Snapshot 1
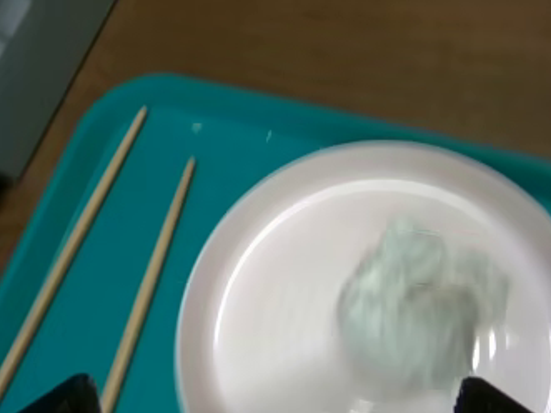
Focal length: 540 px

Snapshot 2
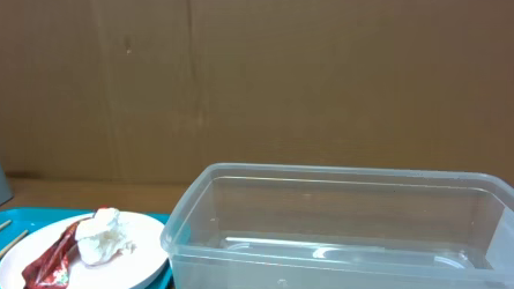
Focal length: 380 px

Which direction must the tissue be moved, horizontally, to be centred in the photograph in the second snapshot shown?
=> right
